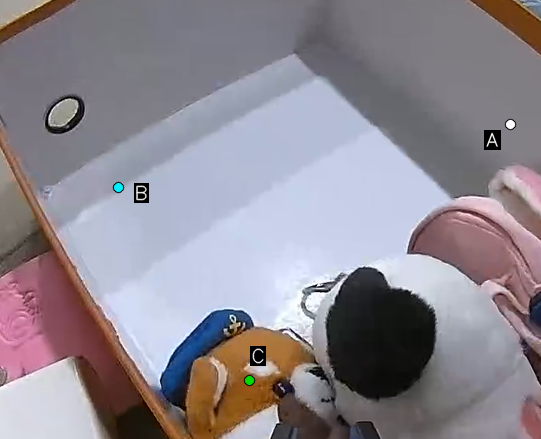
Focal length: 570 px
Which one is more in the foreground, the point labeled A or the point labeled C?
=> the point labeled C
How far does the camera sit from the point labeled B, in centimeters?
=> about 30.6 centimetres
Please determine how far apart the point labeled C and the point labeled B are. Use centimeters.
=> about 15.8 centimetres
